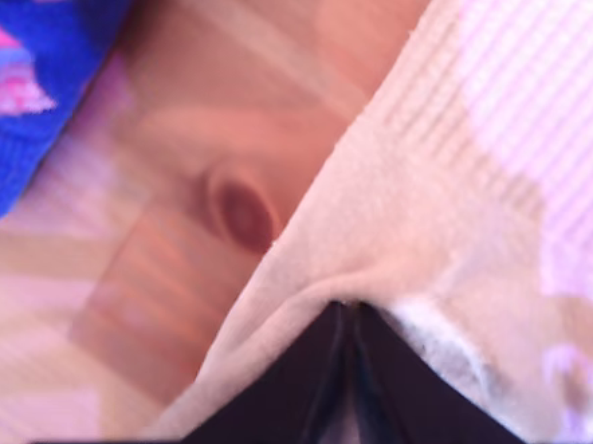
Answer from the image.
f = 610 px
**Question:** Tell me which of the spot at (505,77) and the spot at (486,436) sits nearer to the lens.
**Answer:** The spot at (486,436) is closer.

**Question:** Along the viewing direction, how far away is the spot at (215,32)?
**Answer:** The depth is 127 millimeters.

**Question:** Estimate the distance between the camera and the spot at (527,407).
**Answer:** Roughly 126 millimeters.

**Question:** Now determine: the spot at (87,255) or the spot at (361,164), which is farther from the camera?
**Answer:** The spot at (87,255), it's more distant.

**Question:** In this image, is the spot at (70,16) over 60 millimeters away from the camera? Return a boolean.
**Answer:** True

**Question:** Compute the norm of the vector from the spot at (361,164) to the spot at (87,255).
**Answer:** roughly 71 millimeters

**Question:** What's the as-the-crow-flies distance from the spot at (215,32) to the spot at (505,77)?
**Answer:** Roughly 60 millimeters in a straight line.

